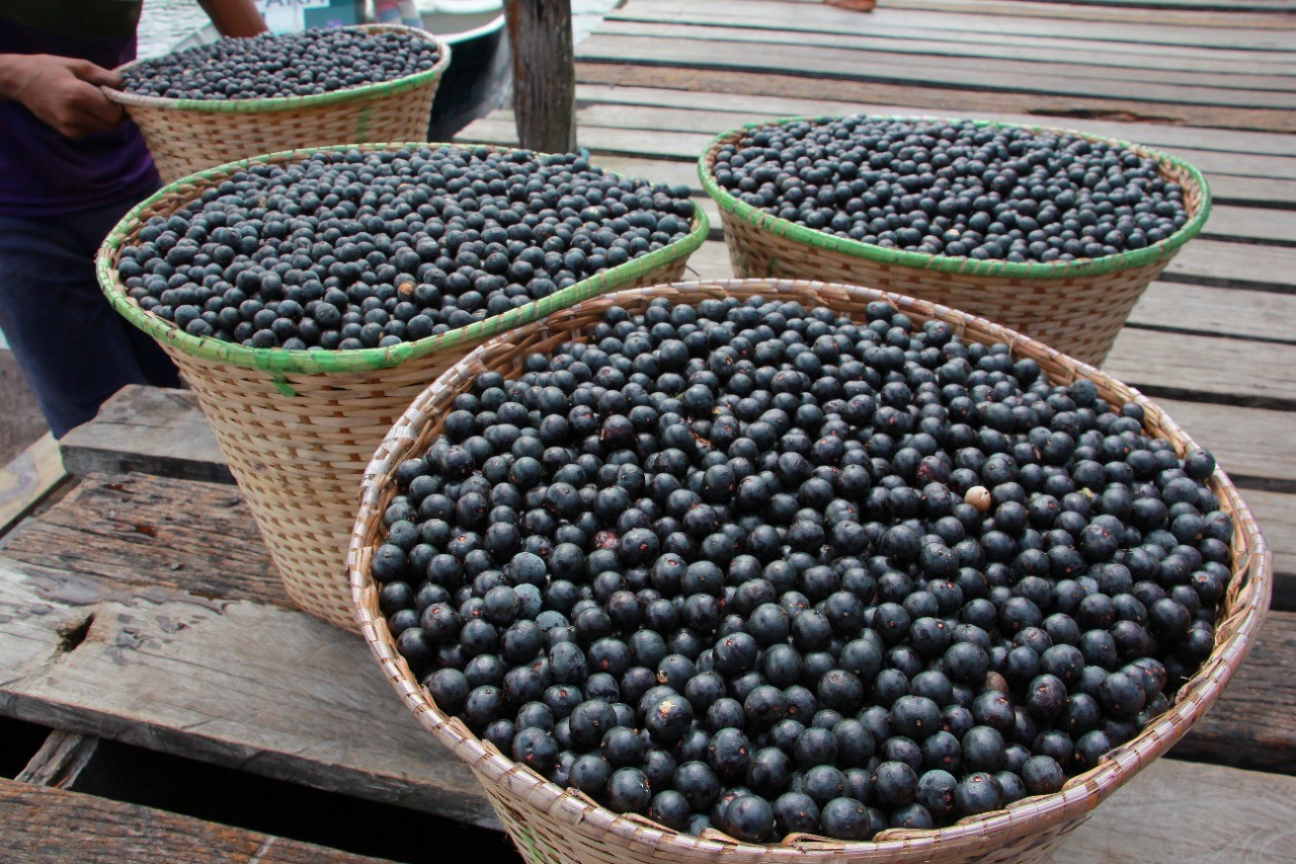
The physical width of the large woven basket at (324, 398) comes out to 32 centimeters.
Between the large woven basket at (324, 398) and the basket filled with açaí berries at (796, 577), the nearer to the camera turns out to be the basket filled with açaí berries.
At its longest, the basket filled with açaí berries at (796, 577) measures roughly 43 centimeters.
